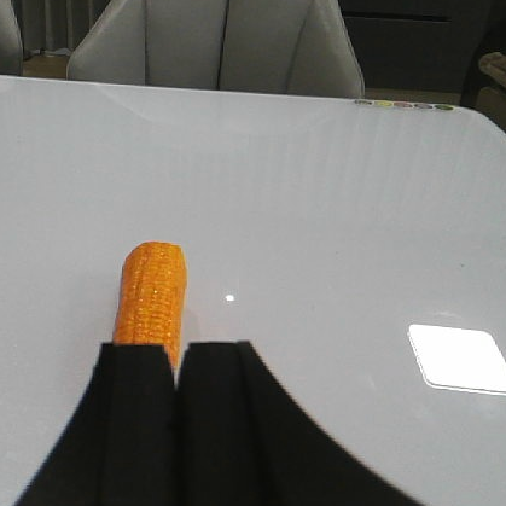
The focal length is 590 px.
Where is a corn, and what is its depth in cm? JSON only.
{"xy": [153, 279], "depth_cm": 36.4}
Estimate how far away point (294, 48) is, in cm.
97.2
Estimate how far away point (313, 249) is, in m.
0.49
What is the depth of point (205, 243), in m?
0.49
